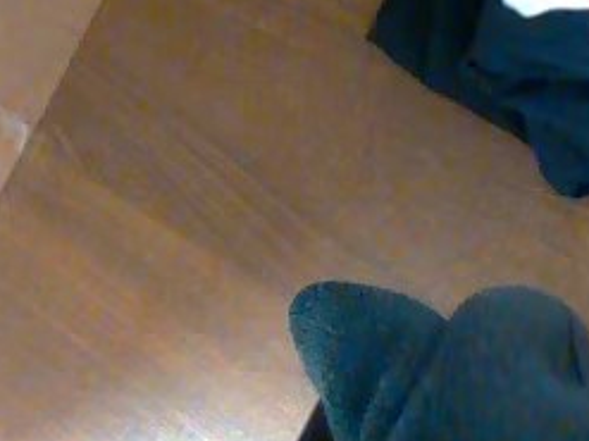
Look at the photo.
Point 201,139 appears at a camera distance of 52.4 centimeters.
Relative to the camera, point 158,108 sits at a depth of 54.1 centimeters.
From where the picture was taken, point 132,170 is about 54.3 centimeters away.
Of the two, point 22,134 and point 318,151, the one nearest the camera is point 318,151.
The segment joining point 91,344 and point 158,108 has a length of 16.3 centimeters.
